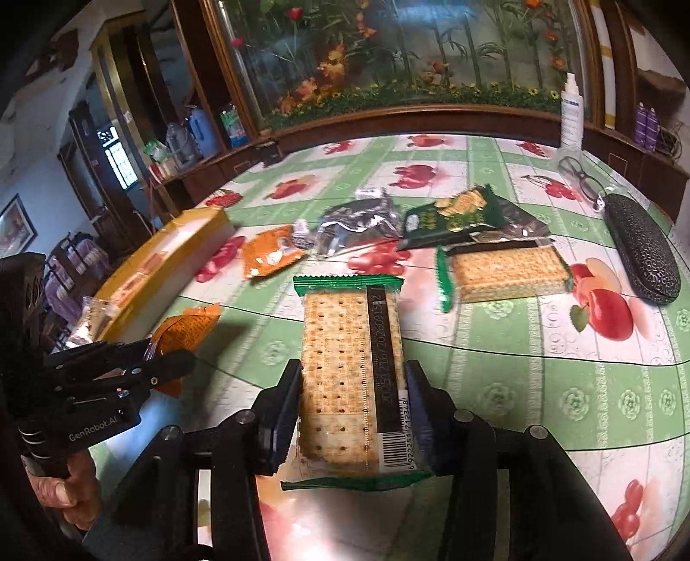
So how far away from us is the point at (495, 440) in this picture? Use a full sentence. The point at (495, 440) appears at a camera distance of 6.1 cm.
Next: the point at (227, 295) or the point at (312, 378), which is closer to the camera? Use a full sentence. Between the point at (227, 295) and the point at (312, 378), the one more in the foreground is the point at (312, 378).
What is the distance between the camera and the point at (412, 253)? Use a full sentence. Seen from the camera, the point at (412, 253) lies at a depth of 22.0 cm.
